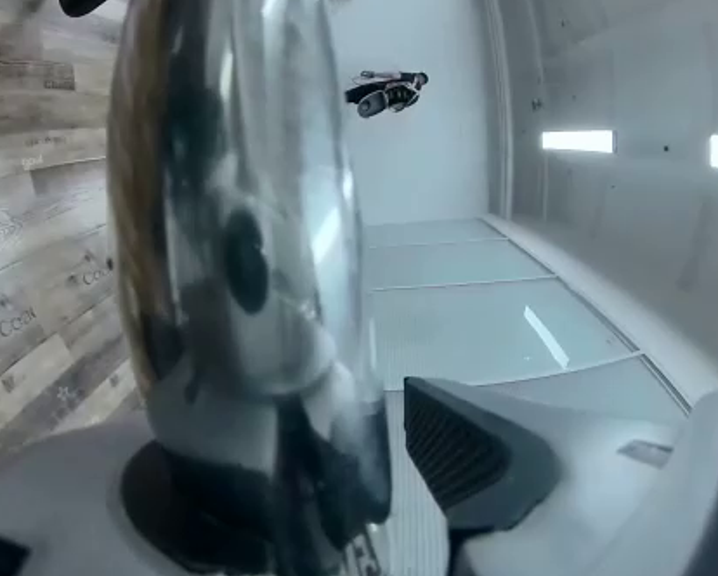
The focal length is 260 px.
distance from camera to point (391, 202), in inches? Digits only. 166.8
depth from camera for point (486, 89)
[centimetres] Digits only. 327.1
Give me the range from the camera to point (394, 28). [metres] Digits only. 2.873
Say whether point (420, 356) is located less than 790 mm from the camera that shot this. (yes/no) no
